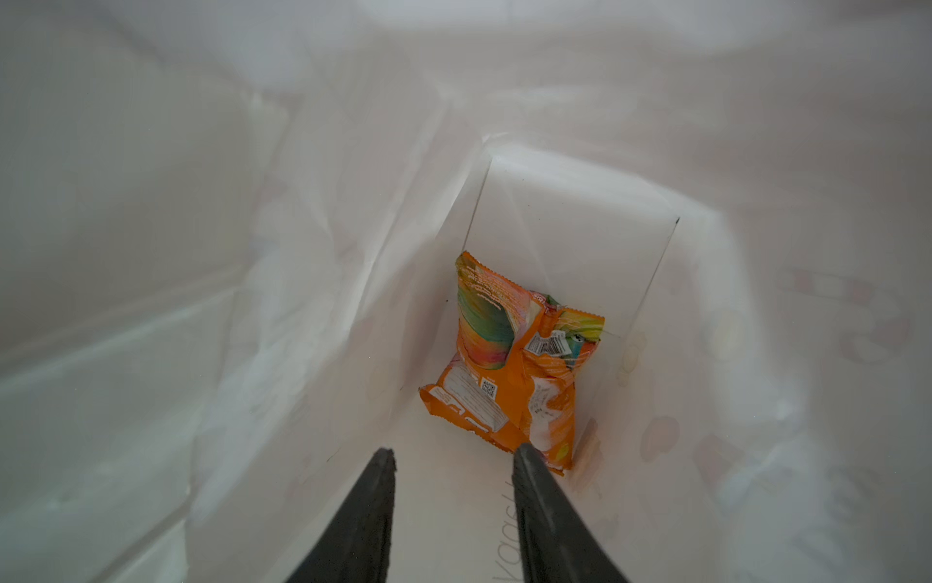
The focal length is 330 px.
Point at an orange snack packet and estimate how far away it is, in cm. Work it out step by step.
Location: (515, 363)
Edges: (481, 438), (544, 294)
Span in the image = √((544 − 481)² + (438 − 294)²) = 157 px
Actual span ≈ 10.9 cm
Distance = focal length × actual span / span in the image = 330 × 10.9 / 157 = 22.9 cm
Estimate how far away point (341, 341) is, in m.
0.17
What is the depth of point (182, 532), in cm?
11.9
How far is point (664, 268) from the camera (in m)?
0.22
